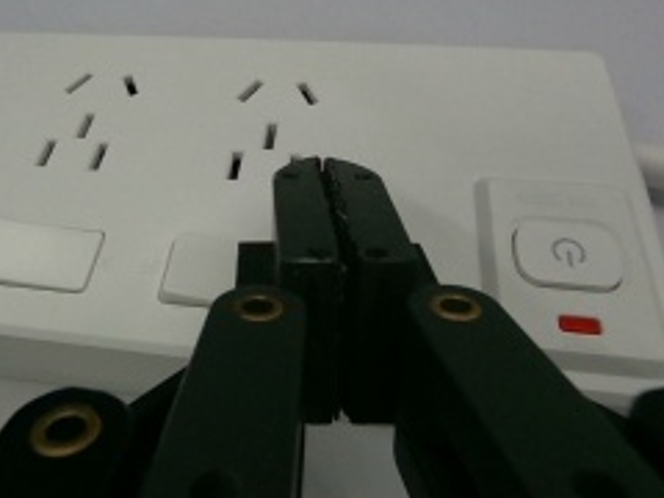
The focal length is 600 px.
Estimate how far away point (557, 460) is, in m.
0.049
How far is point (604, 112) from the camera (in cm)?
13.0
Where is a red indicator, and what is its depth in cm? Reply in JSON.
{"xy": [574, 325], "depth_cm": 9.8}
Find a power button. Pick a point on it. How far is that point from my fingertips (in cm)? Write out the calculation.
Where the fingertips would meet: pixel (317, 206), depth ~ 11.2 cm
Power button: pixel (565, 247), depth ~ 10.8 cm
Ahead = object depth - fingertip depth = 10.8 - 11.2 = -0.4 cm
Right of the fingertips ~ 4.4 cm
Down from the fingertips ~ 0.7 cm
Total distance = sqrt(ahead**2 + right**2 + down**2) = sqrt((-0.4)**2 + 4.4**2 + 0.7**2) = 4.5 cm
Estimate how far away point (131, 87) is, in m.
0.149
